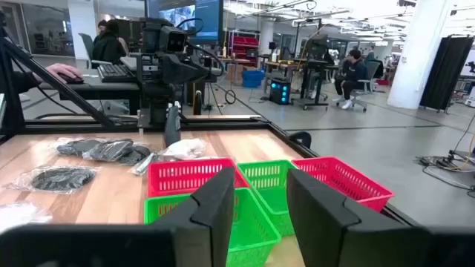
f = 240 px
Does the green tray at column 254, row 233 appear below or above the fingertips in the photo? below
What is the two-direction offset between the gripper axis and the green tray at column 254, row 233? right 1.3 cm / down 19.8 cm
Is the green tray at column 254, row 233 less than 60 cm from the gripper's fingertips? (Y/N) Y
